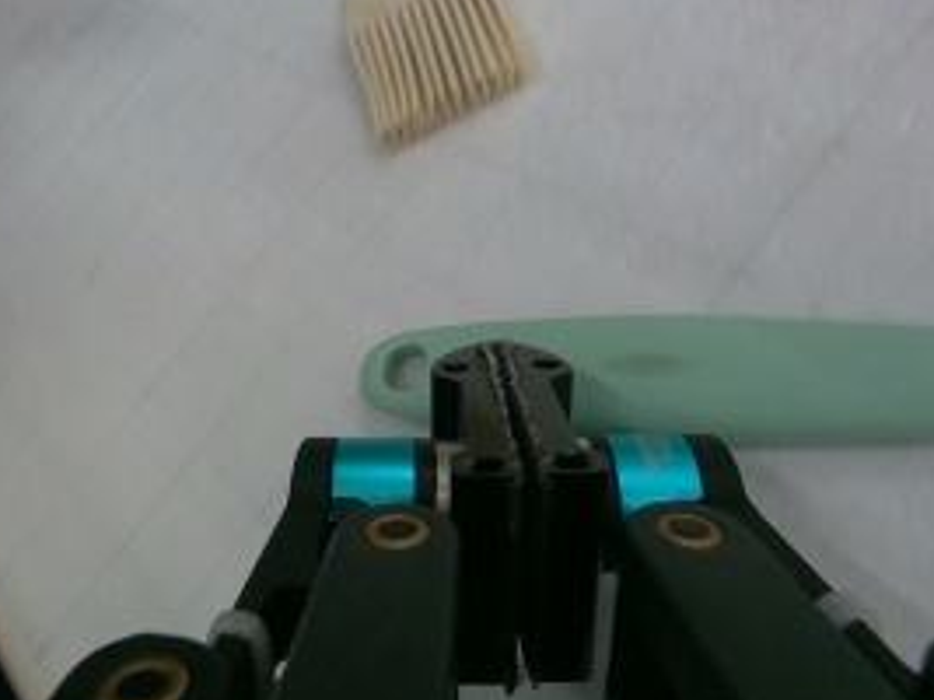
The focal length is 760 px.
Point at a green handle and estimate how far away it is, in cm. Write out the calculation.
Pixel: (795, 383)
Endpoints: (759, 320), (759, 442)
Span in pixels = 442 - 320 = 122 px
Actual span: about 1.6 cm
Distance from the camera = focal length * actual span / span in pixels = 760 * 1.6 / 122 = 10.0 cm
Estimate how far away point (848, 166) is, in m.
0.107
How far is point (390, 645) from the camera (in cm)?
5.3
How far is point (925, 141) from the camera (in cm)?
10.3
